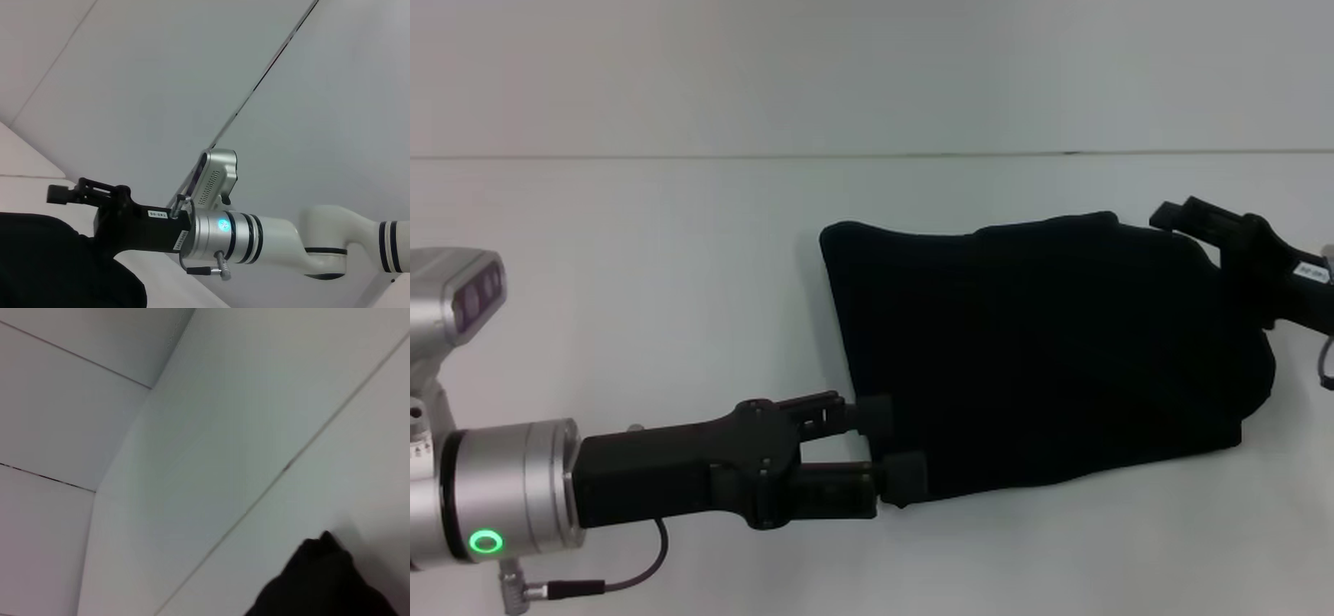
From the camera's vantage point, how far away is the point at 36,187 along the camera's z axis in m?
0.715

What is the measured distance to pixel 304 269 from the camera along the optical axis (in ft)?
1.801

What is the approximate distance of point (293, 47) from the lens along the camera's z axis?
2.741 feet

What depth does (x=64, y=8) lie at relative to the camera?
90.8 centimetres

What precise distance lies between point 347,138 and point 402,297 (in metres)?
1.297

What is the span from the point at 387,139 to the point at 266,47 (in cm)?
28.4

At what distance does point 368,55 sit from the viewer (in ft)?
2.657

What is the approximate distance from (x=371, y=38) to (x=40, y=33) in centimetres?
66.7

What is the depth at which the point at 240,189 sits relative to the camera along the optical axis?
84.4 centimetres

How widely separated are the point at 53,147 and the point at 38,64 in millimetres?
181

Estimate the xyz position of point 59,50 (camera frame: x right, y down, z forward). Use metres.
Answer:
(-0.307, -0.219, 0.908)

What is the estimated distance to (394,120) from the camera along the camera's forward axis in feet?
2.627

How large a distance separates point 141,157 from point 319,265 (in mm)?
443

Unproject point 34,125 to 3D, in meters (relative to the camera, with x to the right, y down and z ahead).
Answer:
(-0.360, -0.061, 0.910)

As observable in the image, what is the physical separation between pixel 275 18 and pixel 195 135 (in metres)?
0.276

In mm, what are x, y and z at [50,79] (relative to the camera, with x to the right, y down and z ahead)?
(-326, -158, 908)

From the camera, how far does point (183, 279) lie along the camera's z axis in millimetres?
772

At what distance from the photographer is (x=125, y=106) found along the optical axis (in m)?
0.884
